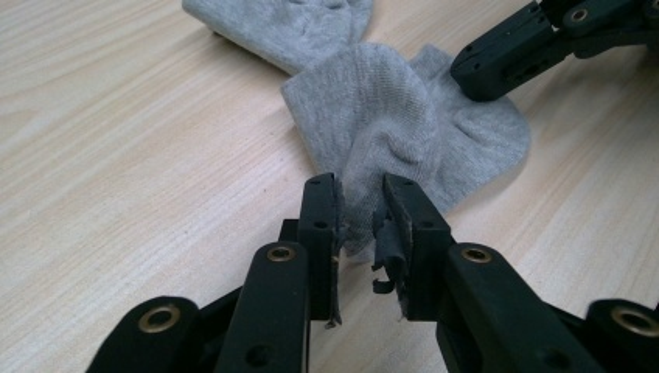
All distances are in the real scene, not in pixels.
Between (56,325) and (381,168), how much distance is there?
4.74 inches

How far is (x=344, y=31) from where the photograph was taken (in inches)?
6.63

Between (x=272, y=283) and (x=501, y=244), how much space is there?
0.344 feet

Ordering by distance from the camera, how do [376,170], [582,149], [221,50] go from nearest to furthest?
1. [376,170]
2. [582,149]
3. [221,50]

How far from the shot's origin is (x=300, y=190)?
0.458ft

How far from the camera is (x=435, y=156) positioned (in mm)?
121

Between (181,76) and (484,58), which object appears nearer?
(484,58)

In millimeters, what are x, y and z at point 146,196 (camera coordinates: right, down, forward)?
(-74, 4, 136)

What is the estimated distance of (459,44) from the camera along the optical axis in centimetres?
18.7

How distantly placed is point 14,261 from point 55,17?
14.1cm

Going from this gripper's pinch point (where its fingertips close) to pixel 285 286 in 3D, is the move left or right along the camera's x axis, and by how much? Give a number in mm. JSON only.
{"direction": "left", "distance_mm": 17}

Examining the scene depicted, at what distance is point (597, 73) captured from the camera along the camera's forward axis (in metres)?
0.179

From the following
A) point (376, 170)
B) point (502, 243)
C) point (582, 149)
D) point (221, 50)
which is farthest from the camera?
point (221, 50)

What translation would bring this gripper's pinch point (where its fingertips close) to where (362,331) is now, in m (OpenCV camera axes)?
(0.002, 0.042, 0.001)

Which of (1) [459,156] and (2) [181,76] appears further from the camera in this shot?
(2) [181,76]

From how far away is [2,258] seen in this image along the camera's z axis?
12.2 centimetres

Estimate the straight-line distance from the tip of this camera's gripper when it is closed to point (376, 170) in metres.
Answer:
0.015

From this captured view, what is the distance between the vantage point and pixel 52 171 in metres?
0.140

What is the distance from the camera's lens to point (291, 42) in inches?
6.54

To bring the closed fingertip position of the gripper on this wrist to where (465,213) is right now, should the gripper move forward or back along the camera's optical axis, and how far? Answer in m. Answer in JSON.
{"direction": "forward", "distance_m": 0.020}

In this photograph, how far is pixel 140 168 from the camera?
14.2 cm

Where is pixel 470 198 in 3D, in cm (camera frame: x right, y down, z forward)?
(5.7, 0.5, 13.8)

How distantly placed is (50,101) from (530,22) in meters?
0.215

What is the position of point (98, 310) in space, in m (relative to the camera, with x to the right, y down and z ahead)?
(-0.079, 0.042, 0.115)

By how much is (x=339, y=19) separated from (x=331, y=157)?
9.3 cm

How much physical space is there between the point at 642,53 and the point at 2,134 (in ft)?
1.068
